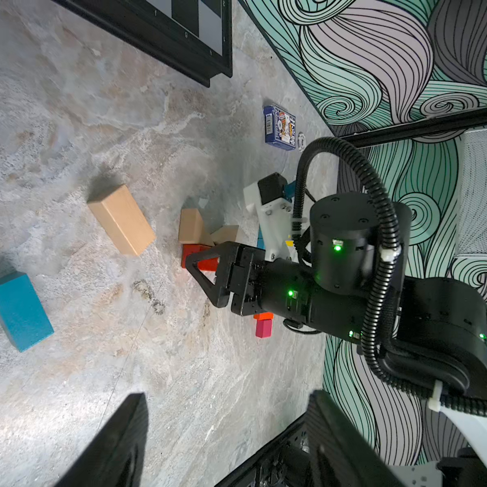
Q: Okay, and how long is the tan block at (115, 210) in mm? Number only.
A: 59
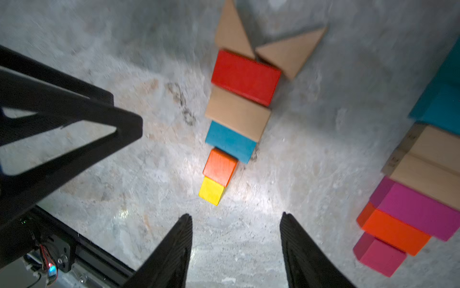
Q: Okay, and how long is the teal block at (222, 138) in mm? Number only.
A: 49
